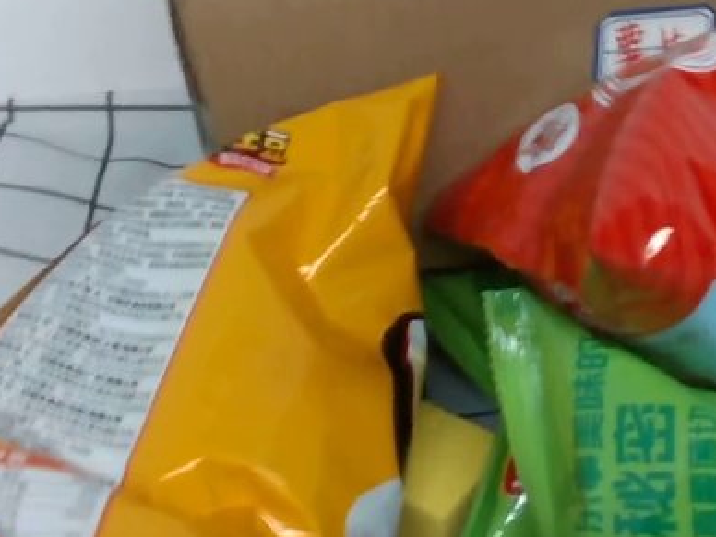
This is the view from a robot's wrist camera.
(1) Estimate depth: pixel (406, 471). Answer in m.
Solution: 0.320 m
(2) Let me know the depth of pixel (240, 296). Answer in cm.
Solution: 28.9 cm
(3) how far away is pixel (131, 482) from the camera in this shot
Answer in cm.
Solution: 25.4 cm
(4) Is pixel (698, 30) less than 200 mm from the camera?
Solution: no
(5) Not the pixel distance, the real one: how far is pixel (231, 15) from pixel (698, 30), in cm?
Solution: 14.2 cm
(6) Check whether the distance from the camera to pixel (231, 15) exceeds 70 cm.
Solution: no
